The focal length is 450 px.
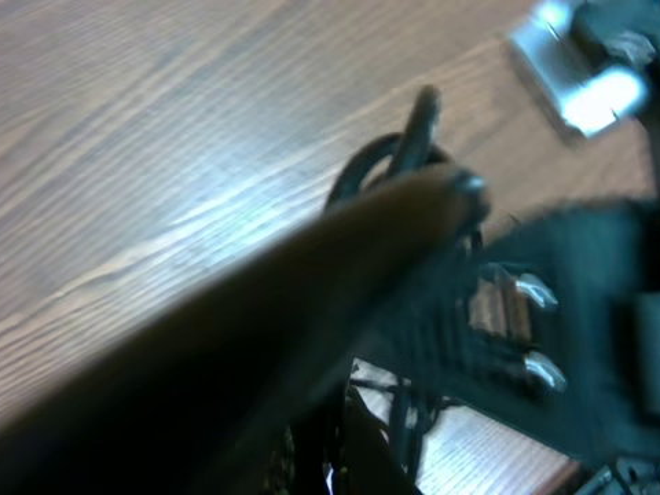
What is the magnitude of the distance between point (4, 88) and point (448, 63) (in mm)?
365

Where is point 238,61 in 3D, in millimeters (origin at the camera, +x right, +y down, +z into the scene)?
(-76, -154, 369)

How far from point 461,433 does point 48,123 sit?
41.4cm

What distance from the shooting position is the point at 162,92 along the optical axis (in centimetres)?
35.4

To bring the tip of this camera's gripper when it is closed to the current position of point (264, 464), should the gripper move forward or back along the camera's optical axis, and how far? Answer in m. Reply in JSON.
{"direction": "back", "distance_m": 0.034}

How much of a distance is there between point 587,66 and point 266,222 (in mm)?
271

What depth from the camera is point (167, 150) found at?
35.1 cm

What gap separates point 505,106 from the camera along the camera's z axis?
415 millimetres

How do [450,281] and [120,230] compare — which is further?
[120,230]

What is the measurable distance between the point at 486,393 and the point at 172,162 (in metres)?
0.304

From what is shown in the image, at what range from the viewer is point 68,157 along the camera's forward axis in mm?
336

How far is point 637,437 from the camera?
0.334 ft

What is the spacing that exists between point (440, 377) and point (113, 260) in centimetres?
28.8

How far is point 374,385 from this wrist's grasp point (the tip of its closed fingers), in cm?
28.6

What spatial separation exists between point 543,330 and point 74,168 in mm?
344

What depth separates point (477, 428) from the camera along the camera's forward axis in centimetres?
38.1

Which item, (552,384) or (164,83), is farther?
(164,83)

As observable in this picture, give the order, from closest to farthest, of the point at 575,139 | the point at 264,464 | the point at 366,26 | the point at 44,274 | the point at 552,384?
the point at 264,464 → the point at 552,384 → the point at 44,274 → the point at 366,26 → the point at 575,139

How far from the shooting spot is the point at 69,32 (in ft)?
1.130

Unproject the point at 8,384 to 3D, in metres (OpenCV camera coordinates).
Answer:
(-0.230, 0.098, 0.313)

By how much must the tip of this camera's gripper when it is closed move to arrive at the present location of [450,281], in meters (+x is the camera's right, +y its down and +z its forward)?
(0.035, -0.025, 0.027)

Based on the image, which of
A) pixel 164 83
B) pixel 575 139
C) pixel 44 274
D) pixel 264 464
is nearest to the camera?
pixel 264 464

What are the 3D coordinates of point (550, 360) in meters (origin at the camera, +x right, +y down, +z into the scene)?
(0.054, 0.028, 0.109)

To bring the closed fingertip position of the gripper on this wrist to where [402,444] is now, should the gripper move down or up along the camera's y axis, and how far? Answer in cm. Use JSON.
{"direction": "down", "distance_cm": 12.8}

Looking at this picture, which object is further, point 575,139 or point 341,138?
point 575,139

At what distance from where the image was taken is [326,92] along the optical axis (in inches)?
15.02

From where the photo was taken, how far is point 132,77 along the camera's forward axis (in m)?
0.351
